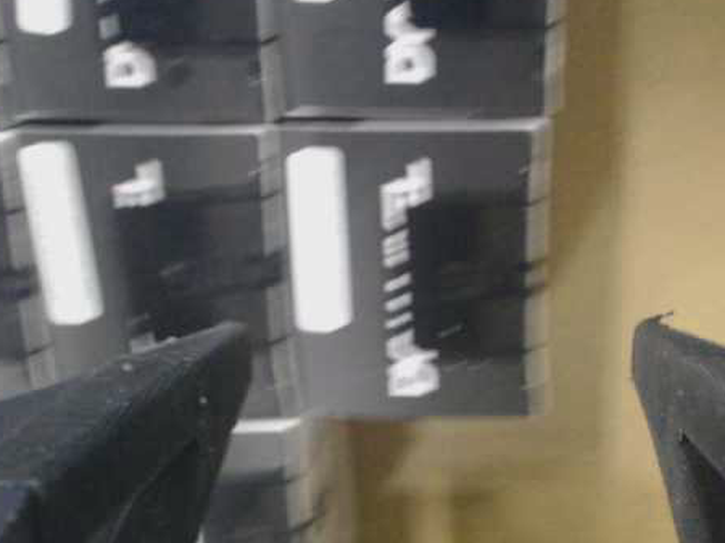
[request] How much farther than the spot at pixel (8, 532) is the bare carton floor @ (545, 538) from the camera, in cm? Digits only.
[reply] 18.3
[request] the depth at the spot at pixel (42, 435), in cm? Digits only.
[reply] 10.2
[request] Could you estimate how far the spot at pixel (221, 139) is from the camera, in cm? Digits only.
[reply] 19.0
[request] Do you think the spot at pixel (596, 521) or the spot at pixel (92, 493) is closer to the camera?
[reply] spot at pixel (92, 493)
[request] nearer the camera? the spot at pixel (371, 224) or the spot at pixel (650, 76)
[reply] spot at pixel (371, 224)
